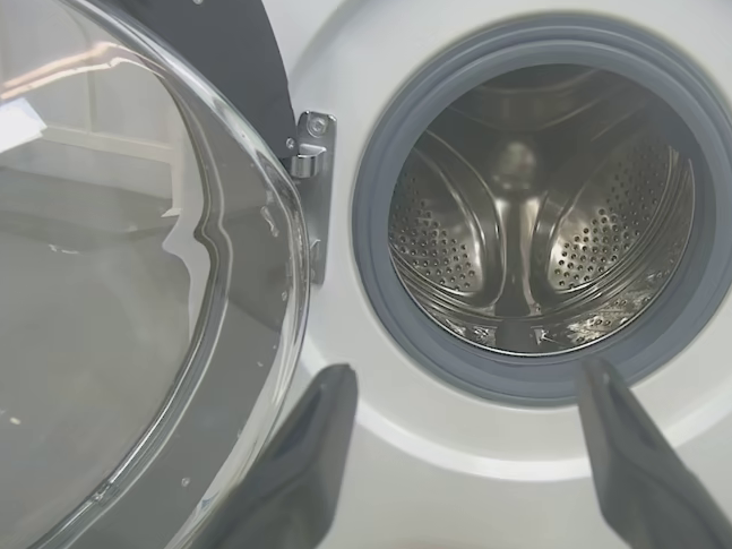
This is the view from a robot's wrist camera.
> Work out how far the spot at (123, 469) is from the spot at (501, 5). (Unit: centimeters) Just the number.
36.9
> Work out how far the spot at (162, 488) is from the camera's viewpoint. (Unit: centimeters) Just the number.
36.7
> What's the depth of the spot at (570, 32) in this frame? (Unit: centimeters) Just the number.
35.9
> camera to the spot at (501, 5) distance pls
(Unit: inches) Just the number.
14.2
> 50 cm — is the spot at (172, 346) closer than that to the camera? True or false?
True
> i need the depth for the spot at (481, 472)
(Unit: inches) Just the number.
20.6
